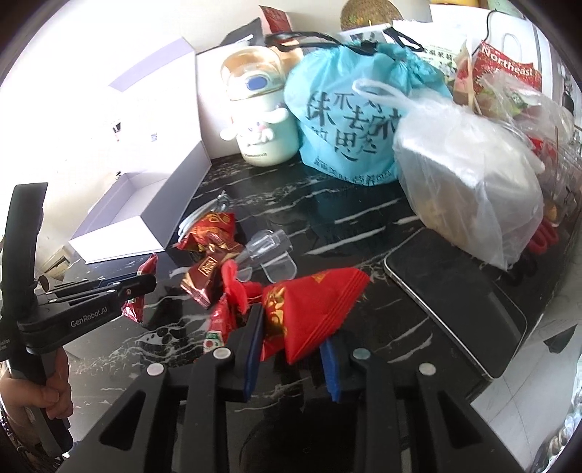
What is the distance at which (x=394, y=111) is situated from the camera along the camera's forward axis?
0.563ft

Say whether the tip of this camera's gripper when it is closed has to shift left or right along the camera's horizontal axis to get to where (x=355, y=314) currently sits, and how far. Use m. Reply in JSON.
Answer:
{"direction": "right", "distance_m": 0.048}

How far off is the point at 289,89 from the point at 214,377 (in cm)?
29.2

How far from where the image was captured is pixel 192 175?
0.331 meters

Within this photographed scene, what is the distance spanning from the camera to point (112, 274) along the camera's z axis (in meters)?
0.249

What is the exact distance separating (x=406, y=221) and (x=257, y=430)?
232 millimetres

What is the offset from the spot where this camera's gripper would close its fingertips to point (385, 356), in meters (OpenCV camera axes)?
(0.065, 0.036, 0.004)

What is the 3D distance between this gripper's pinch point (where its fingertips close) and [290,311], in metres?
0.040

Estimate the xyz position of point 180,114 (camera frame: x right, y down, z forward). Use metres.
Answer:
(-0.214, -0.269, 0.339)

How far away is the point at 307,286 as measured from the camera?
0.320 ft

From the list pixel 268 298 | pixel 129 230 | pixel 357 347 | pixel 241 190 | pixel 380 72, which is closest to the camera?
pixel 357 347

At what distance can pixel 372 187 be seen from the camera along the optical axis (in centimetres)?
25.5

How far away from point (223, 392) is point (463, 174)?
18.0 cm

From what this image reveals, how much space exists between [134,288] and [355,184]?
0.889 ft

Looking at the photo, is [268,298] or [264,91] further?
[264,91]

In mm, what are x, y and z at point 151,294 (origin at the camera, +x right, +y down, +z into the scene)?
(-154, 47, 211)

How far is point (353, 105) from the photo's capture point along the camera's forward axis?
0.176 metres

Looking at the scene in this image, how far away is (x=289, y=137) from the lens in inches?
11.86

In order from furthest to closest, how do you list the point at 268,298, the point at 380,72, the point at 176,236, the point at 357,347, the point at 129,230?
the point at 176,236 > the point at 129,230 > the point at 380,72 > the point at 268,298 > the point at 357,347

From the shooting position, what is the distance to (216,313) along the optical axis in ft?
0.483

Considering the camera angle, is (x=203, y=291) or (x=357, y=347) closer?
(x=357, y=347)

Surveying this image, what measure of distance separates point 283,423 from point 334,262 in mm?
137

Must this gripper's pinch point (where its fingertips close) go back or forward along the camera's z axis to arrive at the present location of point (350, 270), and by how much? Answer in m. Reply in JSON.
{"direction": "back", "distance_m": 0.029}

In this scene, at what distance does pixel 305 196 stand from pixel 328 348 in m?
0.213

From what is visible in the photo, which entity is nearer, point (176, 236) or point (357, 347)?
point (357, 347)

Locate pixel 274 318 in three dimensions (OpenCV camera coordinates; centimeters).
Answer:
(-0.7, 3.0, 9.8)

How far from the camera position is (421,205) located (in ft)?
0.628
